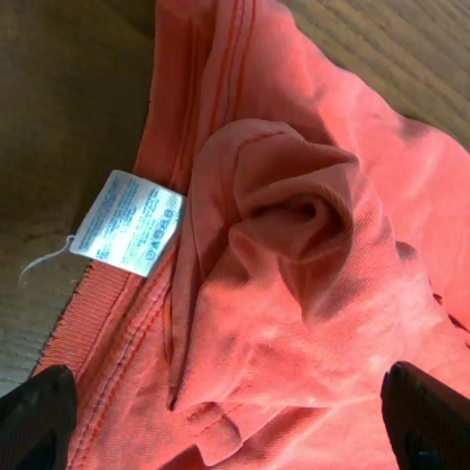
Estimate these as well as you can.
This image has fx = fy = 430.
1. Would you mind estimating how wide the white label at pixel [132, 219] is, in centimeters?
2.8 cm.
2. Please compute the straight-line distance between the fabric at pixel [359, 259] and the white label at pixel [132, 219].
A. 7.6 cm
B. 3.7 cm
A
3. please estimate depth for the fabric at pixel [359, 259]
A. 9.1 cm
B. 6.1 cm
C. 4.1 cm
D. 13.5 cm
D
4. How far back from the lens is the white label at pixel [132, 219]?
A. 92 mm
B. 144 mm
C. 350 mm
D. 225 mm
B
